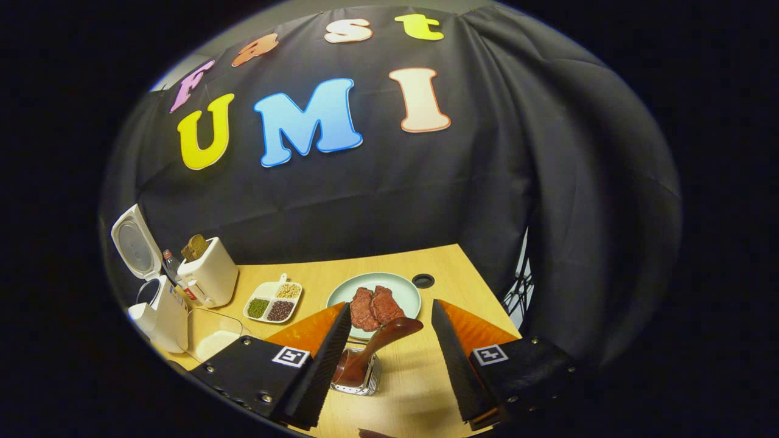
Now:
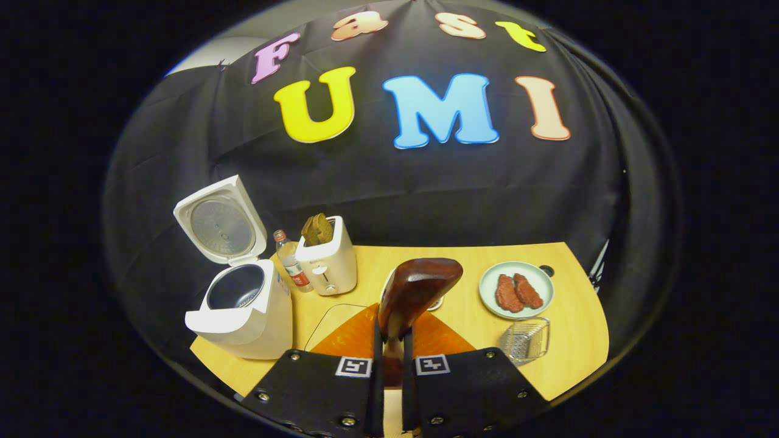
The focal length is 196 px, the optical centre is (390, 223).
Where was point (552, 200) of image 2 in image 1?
[438, 198]
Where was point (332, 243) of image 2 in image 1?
[200, 260]
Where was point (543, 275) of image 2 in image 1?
[410, 287]
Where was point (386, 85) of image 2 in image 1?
[256, 106]
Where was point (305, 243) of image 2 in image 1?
[186, 261]
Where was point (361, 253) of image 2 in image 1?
[242, 272]
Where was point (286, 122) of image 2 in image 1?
[183, 151]
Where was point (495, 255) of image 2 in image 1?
[365, 267]
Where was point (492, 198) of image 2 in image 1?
[360, 205]
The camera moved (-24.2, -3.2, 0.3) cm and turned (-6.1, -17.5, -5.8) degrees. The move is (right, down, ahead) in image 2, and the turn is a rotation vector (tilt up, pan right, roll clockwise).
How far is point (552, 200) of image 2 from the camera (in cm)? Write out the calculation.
Same point in image 1: (438, 198)
Lens distortion: too large to triangulate
Depth ≈ 51.2 cm
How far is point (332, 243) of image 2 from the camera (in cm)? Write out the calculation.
Same point in image 1: (200, 260)
Lens distortion: too large to triangulate
Depth ≈ 44.8 cm
